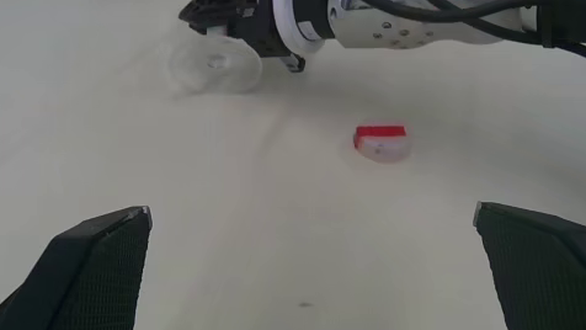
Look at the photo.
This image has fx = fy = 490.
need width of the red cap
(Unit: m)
0.040
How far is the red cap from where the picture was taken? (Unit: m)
0.339
